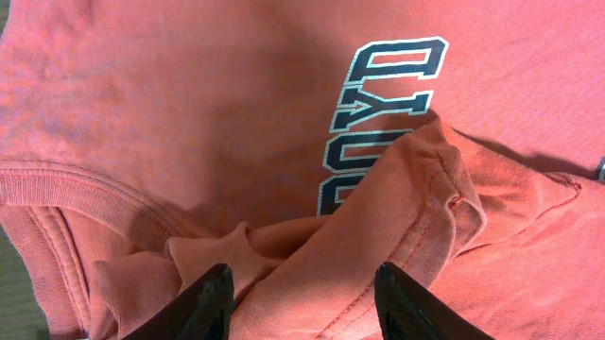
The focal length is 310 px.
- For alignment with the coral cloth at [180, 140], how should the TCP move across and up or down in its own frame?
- Left 5.8 cm / up 2.2 cm.
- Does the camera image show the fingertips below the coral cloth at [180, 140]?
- Yes.
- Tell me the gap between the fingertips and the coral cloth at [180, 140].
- 8.9 cm.
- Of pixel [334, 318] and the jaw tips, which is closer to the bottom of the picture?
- Pixel [334, 318].
